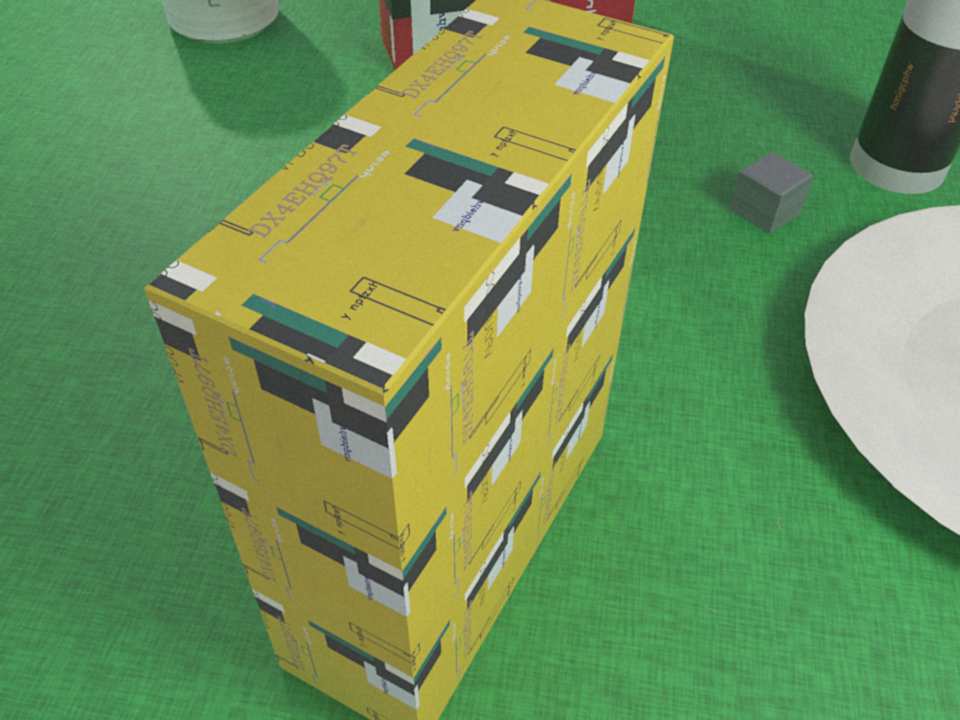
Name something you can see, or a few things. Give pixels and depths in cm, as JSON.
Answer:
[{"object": "block", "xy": [770, 192], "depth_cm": 50.6}]

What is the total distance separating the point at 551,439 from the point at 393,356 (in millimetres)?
154

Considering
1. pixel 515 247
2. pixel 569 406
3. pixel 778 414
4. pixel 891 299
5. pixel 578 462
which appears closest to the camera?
pixel 515 247

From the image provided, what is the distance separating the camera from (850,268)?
478 millimetres

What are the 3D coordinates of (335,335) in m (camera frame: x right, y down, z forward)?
(-0.030, -0.005, 0.192)

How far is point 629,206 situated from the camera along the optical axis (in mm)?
307

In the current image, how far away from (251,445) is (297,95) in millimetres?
436

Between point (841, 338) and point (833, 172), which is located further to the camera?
point (833, 172)

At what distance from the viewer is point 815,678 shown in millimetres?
350

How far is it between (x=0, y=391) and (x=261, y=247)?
294mm

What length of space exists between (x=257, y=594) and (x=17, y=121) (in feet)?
1.40

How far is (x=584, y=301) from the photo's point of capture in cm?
30.1

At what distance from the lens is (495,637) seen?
0.36 meters

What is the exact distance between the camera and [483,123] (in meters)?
0.24

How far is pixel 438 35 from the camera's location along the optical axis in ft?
0.90

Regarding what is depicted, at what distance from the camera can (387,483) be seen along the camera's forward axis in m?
0.21

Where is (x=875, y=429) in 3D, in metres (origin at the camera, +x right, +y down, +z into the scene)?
(0.176, 0.031, 0.410)

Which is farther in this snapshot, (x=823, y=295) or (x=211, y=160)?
(x=211, y=160)
